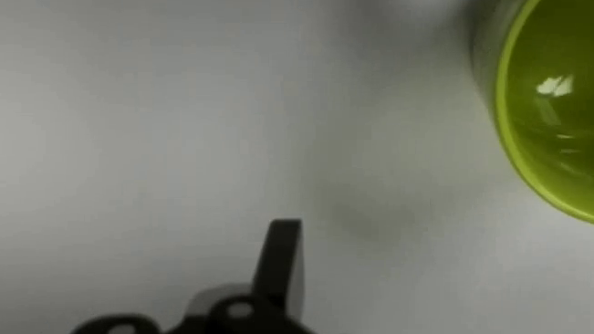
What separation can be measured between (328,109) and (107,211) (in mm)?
120

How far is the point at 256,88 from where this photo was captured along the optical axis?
0.986 ft

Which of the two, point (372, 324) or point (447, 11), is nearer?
point (447, 11)

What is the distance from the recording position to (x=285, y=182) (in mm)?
312

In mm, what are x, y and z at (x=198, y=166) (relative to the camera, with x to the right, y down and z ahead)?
(-45, 0, 317)

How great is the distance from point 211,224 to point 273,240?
0.184 meters

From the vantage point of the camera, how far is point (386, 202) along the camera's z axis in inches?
12.07

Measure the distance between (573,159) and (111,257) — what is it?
0.223 meters

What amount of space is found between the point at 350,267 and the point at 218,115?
95mm

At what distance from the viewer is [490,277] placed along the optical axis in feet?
1.015

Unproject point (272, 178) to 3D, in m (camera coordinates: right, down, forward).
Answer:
(-0.011, 0.005, 0.313)

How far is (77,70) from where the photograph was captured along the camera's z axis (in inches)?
12.36

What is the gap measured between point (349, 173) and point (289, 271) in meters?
0.177

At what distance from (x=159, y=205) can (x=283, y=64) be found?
93 mm

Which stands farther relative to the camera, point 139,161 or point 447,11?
point 139,161

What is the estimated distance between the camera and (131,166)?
0.324 metres

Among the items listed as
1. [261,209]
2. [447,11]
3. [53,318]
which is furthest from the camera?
[53,318]

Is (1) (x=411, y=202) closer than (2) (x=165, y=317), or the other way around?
(1) (x=411, y=202)

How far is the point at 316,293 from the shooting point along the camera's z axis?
0.327 m

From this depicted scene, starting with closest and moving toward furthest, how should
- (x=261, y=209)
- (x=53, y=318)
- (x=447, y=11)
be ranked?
(x=447, y=11) → (x=261, y=209) → (x=53, y=318)

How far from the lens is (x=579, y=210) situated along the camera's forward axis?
0.171 metres

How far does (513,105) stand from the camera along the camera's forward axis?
0.855 ft

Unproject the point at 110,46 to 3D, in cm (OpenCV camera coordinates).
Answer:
(-8.2, -5.3, 30.7)
